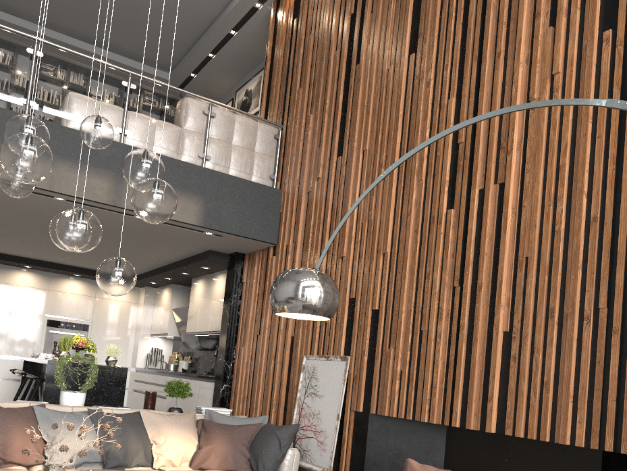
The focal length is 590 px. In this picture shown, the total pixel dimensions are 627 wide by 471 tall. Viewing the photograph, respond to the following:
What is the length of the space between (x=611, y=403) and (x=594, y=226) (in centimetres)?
97

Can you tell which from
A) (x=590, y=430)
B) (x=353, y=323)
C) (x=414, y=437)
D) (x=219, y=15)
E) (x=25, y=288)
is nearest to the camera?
(x=590, y=430)

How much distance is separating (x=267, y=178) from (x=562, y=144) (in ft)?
11.7

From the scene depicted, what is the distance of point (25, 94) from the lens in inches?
373

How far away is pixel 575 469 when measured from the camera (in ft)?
11.4

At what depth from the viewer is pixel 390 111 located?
5254mm

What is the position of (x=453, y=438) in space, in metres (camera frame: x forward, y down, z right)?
(4.36, 1.54, 1.07)

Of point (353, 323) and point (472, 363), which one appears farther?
point (353, 323)

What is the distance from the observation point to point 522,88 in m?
4.04

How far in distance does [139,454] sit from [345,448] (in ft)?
5.51

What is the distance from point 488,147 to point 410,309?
1.25m

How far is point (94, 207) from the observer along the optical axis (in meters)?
5.75

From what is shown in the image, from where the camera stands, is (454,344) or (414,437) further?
(414,437)

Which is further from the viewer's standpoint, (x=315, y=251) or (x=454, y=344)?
(x=315, y=251)

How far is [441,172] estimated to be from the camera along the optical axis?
14.8 ft

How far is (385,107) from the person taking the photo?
534cm

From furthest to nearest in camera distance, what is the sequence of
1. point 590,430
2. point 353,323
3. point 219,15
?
point 219,15, point 353,323, point 590,430

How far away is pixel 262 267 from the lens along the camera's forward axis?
6685mm

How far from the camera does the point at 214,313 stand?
7.77 meters

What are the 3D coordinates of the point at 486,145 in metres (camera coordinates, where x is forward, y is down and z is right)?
(4.19, -0.59, 1.17)

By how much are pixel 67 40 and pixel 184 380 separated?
5269mm

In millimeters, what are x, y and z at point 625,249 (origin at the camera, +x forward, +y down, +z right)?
(3135, 74, 1622)

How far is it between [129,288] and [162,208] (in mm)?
709
